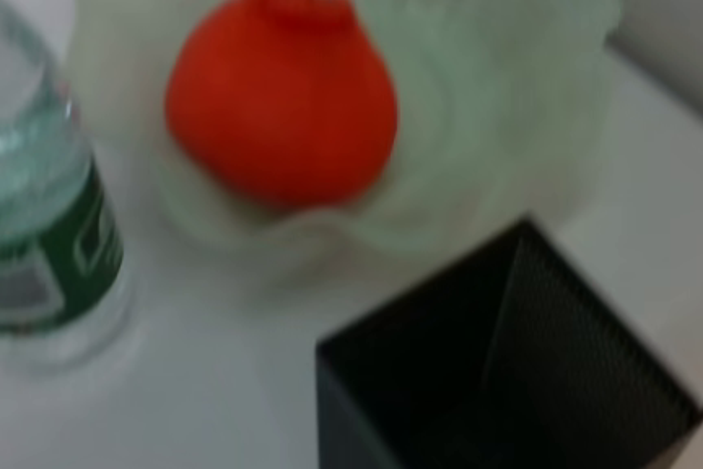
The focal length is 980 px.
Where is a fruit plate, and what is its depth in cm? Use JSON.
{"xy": [487, 4], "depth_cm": 44.4}
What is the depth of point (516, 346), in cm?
31.2
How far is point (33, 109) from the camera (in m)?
0.27
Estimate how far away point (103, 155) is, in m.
0.41
